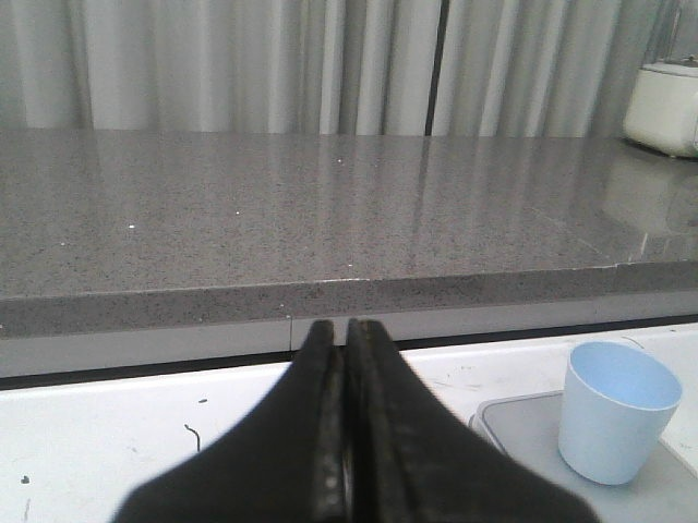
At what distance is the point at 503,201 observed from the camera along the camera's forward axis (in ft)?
2.676

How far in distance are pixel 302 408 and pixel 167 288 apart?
0.453m

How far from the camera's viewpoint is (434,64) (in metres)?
1.178

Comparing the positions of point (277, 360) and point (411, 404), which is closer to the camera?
point (411, 404)

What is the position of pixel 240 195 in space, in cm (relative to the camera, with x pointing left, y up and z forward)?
(15.5, 5.9, 75.6)

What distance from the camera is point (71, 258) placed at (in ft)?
1.779

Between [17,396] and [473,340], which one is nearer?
[17,396]

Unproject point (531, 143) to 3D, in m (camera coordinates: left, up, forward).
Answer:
(-0.415, 0.215, 1.226)

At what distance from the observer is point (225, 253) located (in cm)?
58.1

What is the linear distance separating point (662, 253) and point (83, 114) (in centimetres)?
102.9

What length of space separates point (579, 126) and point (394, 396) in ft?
4.482

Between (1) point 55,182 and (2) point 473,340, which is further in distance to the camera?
(1) point 55,182

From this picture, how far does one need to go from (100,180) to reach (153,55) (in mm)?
390

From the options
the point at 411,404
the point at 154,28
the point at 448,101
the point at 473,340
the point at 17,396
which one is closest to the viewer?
the point at 411,404

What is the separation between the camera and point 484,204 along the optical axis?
793mm

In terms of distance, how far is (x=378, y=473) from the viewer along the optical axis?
2.75 inches

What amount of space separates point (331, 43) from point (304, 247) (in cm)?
62.6

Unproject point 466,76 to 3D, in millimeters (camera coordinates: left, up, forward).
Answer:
(-260, 360, 1202)

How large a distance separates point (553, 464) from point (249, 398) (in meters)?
0.272

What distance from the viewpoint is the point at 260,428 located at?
76 mm

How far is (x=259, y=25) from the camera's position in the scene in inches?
41.97

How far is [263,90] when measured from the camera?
43.65 inches

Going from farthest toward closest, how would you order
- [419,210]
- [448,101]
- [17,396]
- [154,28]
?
[448,101] > [154,28] > [419,210] > [17,396]
